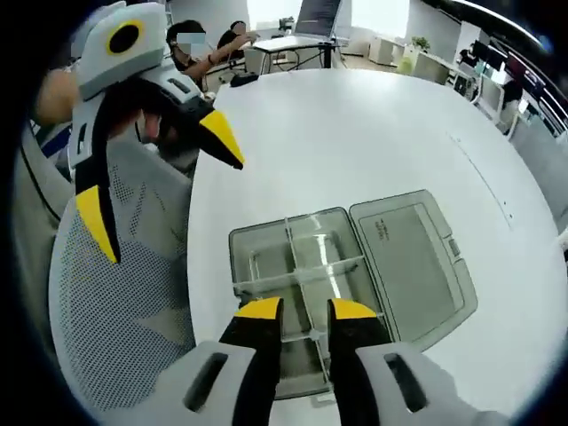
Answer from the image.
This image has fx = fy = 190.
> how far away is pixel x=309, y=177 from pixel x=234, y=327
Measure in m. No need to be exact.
0.22
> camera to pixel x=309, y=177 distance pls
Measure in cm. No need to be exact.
26
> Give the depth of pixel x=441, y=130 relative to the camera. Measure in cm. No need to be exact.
34
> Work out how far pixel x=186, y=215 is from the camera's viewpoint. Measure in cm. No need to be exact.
26
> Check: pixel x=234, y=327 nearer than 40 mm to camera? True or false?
false
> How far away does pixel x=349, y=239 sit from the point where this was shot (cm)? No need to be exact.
18
